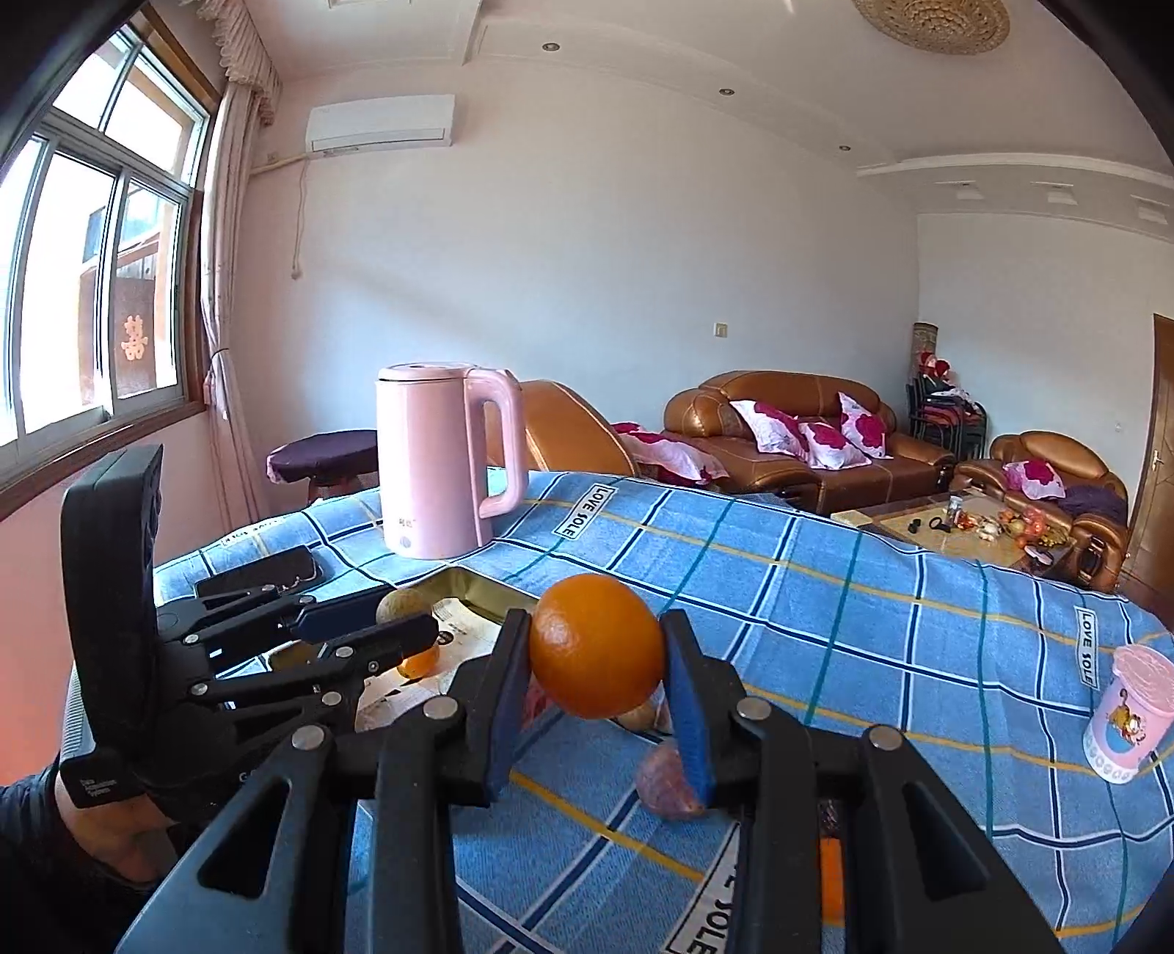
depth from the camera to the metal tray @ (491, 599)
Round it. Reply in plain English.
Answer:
Somewhere near 15 inches.
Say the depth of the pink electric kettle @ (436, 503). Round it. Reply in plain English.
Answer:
19 inches.
